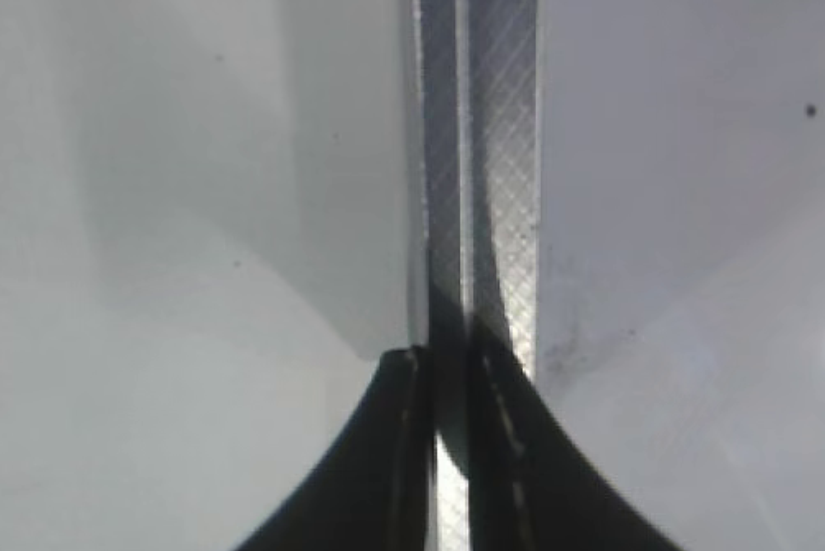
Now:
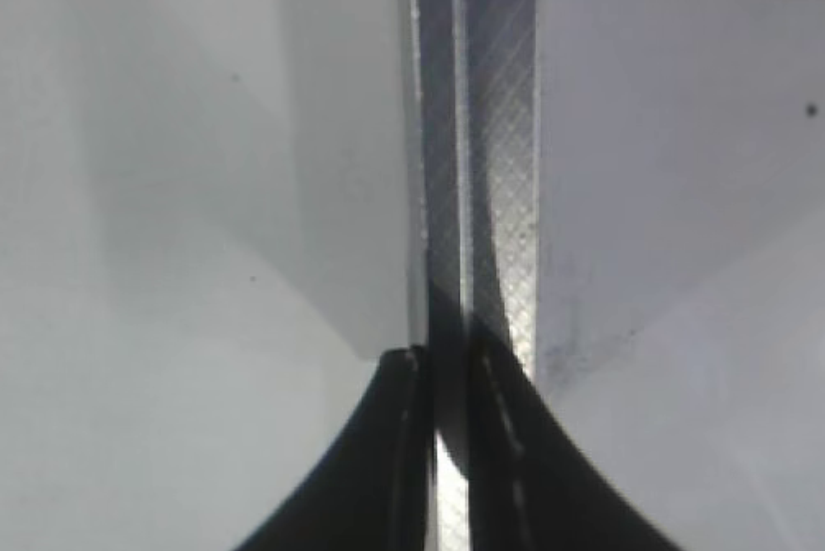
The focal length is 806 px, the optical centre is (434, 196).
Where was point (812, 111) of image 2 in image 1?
[810, 111]
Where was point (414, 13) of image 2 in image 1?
[417, 14]
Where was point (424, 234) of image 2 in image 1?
[424, 234]
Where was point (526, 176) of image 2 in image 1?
[527, 177]
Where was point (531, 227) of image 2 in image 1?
[532, 228]
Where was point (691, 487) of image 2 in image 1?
[687, 486]
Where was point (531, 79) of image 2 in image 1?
[532, 80]
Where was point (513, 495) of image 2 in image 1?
on the gripper
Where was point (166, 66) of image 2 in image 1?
[165, 66]
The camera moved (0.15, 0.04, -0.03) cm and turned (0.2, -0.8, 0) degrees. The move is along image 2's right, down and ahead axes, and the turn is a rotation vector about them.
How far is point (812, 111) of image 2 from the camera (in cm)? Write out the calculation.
Same point in image 1: (810, 111)
Lens distortion: small
Corrected for the turn = (810, 111) rotated by (-0.2, 0.8, 0) degrees = (824, 113)
Parallax in x = 824 - 812 = 12 px
Pixels from centre = 824 - 434 = 390 px
Depth = (focal length * move right - pixels from centre * move ahead) / parallax = (806 * 0.15 - 390 * (-0.03)) / 12 = (120.9 - (-11.7)) / 12 = 132.6 / 12 = 11.0 cm
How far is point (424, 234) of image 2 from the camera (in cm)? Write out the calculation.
Same point in image 1: (424, 234)
Lens distortion: small
Corrected for the turn = (424, 234) rotated by (-0.2, 0.8, 0) degrees = (435, 237)
Parallax in x = 435 - 424 = 11 px
Pixels from centre = 435 - 434 = 1 px
Depth = (focal length * move right - pixels from centre * move ahead) / parallax = (806 * 0.15 - 1 * (-0.03)) / 11 = (120.9 - (-0.03)) / 11 = 120.93 / 11 = 11.0 cm
